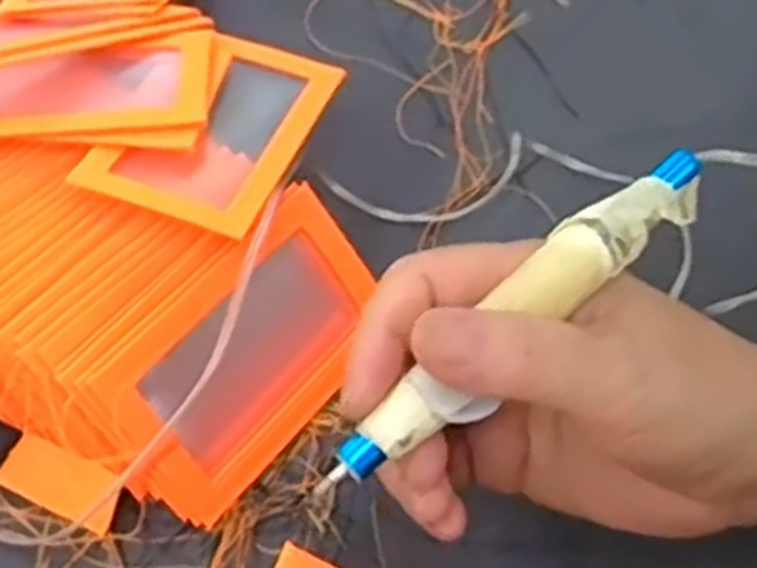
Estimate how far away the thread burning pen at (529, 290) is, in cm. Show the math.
Edge pixels: (325, 492), (681, 151)
True span across the view ≈ 12.7 cm
Span in pixels = √((681 - 325)² + (492 - 151)²) = 493 px
Focal length ≈ 1030 px
Depth = focal length × true span / span in pixels = 1030 × 12.7 / 493 = 26.5 cm
